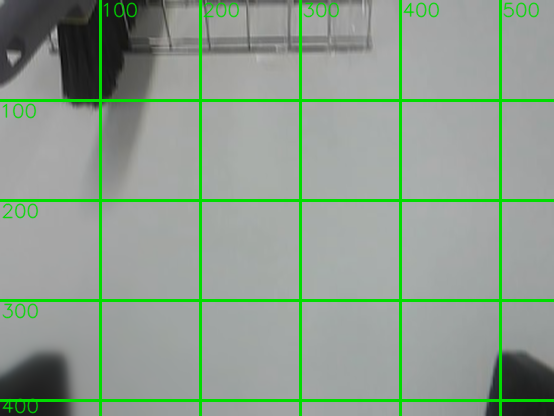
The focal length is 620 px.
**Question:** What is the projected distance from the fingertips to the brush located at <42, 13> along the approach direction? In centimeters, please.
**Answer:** About 33.6 cm

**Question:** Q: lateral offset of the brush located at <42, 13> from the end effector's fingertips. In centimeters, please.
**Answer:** 14.6 cm to the left

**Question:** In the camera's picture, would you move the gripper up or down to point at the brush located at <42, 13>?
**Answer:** Up

